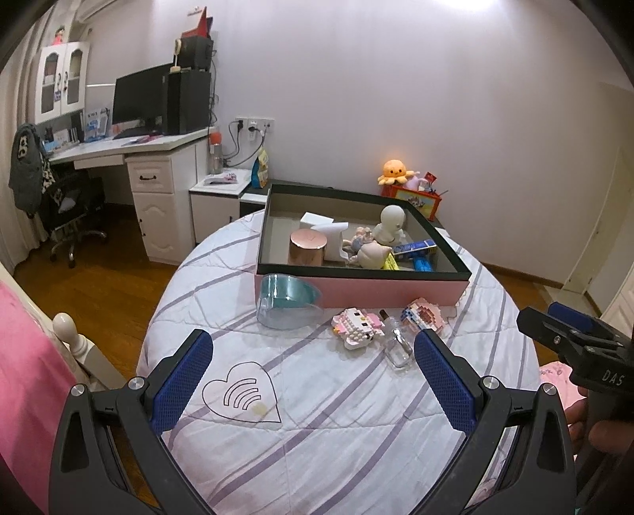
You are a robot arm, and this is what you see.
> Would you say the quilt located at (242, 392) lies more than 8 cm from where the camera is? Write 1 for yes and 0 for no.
1
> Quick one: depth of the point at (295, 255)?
28.9 cm
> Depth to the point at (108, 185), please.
154.3 cm
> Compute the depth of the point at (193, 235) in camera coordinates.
132.9 cm
